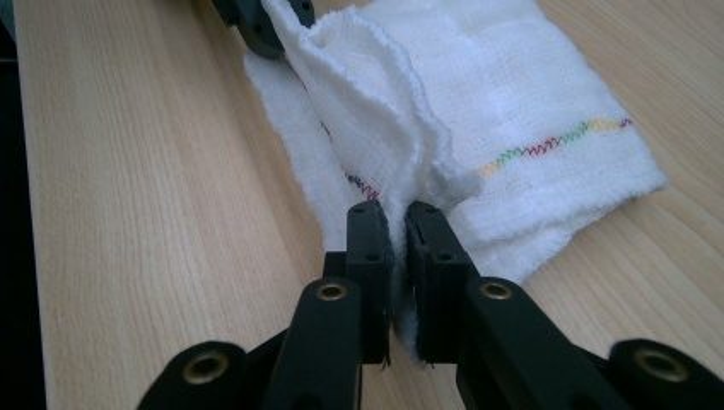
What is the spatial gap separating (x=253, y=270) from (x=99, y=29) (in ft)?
0.516

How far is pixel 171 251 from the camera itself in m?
0.135

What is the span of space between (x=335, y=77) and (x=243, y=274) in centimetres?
7.5

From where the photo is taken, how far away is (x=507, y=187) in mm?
133

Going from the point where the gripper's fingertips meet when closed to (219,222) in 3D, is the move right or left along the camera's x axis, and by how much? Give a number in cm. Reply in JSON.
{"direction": "left", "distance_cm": 6.3}

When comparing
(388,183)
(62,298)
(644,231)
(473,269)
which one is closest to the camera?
(473,269)

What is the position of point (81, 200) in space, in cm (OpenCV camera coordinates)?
(-10.9, -0.2, 14.3)

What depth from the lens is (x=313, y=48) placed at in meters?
0.112

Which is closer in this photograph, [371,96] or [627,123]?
[371,96]

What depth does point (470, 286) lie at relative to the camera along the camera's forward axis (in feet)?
0.227

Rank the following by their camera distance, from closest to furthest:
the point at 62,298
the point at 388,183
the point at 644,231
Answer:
the point at 388,183 → the point at 62,298 → the point at 644,231

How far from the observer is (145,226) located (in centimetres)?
13.9

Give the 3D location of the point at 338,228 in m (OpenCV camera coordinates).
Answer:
(-0.006, 0.007, 0.107)

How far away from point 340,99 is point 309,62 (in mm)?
16

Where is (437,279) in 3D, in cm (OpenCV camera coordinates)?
(1.5, 1.5, 7.3)

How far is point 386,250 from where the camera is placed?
0.082 m

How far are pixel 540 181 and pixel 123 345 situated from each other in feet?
0.499

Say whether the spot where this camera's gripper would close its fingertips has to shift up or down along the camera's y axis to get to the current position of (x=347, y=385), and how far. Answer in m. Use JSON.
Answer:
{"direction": "down", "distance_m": 0.017}

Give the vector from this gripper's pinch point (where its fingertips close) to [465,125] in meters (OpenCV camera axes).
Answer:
(0.030, -0.036, 0.027)

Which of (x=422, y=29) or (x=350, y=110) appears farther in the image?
(x=422, y=29)

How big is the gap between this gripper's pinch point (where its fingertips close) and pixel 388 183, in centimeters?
1.5

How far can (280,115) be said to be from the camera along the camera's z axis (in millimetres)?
133

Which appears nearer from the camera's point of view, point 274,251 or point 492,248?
point 492,248

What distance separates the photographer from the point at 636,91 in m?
0.186

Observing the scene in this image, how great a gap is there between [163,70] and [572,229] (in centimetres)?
19.1

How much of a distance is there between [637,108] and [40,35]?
29.8 cm

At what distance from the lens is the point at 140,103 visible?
0.548ft
